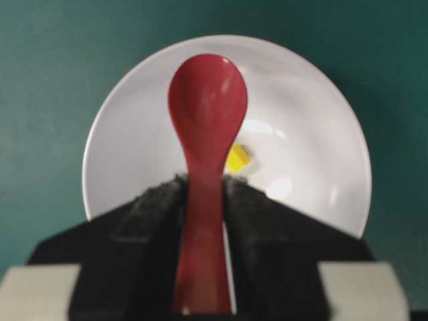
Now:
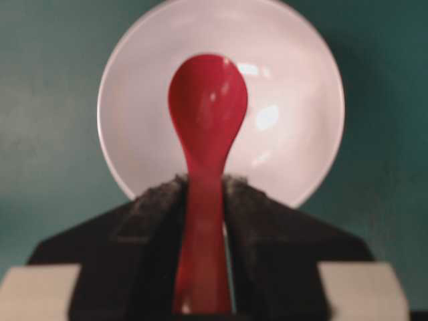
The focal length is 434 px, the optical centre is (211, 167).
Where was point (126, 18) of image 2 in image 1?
[117, 58]
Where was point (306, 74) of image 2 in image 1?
[323, 133]
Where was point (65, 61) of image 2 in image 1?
[51, 106]
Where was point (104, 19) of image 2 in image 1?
[93, 59]
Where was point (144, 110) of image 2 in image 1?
[138, 169]
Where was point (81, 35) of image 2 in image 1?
[67, 77]
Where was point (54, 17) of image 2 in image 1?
[37, 56]
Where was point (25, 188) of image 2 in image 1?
[10, 250]
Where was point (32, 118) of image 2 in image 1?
[15, 170]
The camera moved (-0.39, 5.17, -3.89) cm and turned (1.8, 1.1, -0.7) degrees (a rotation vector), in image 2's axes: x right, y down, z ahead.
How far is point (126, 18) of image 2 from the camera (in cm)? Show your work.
In image 1: (117, 58)
Lens distortion: small
Corrected for the turn = (117, 58) rotated by (-1.8, -1.1, 0.7) degrees = (110, 71)
Disparity in y = 71 − 18 = 53 px
Pixels from centre = 71 − 167 = -96 px
Depth = (focal length × move down − pixels from centre × move ahead) / disparity = (434 × 5.17 − (-96) × (-3.89)) / 53 = (2243.78 − 373.44) / 53 = 1870.34 / 53 = 35.3 cm
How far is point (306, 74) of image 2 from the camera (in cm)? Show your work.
In image 1: (323, 133)
Lens distortion: small
Corrected for the turn = (323, 133) rotated by (-1.8, -1.1, 0.7) degrees = (314, 148)
Disparity in y = 148 − 74 = 74 px
Pixels from centre = 148 − 167 = -19 px
Depth = (focal length × move down − pixels from centre × move ahead) / disparity = (434 × 5.17 − (-19) × (-3.89)) / 74 = (2243.78 − 73.91) / 74 = 2169.87 / 74 = 29.3 cm
